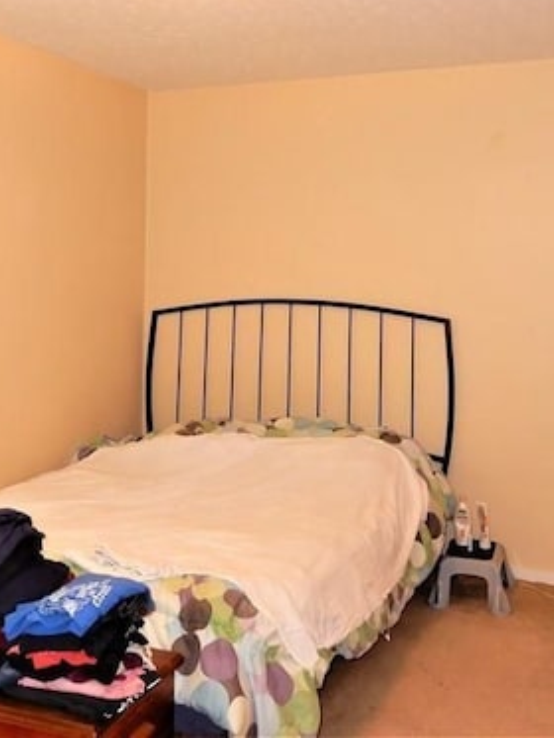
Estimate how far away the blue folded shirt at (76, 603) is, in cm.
226.0
